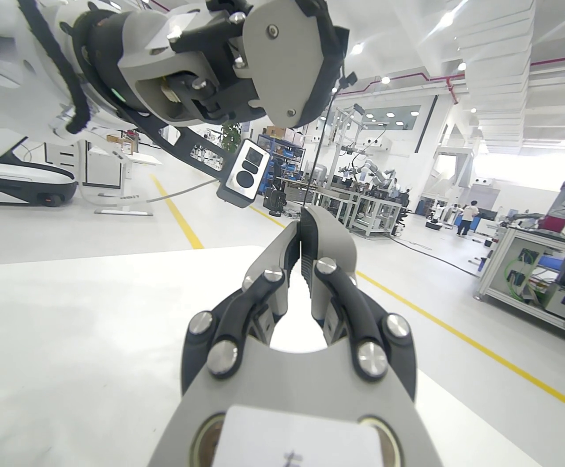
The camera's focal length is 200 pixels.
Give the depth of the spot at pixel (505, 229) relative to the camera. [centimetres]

Estimated at 240.8 centimetres.

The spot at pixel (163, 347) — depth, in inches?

Around 11.0 inches.

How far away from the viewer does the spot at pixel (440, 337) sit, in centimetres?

157.4 centimetres or so.

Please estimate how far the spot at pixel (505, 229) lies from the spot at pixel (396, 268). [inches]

Estimated: 52.6 inches.

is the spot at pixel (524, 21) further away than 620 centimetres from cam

no

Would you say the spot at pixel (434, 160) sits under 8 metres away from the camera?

yes

